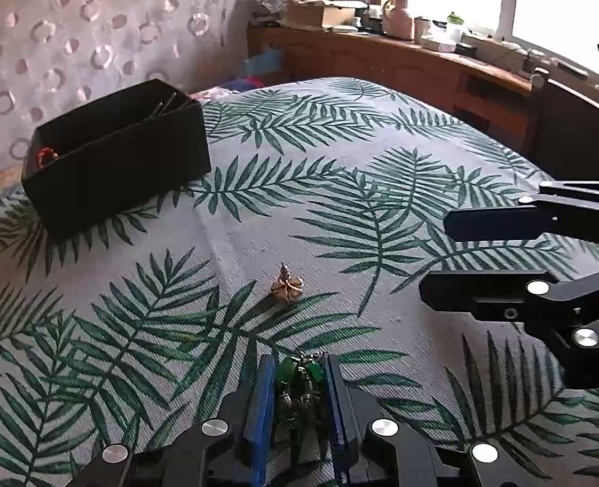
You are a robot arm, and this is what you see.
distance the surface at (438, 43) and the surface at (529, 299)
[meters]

1.447 metres

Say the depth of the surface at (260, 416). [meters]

0.078 metres

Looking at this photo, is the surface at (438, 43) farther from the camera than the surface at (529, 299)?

yes

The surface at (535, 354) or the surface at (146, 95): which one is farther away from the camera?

the surface at (146, 95)

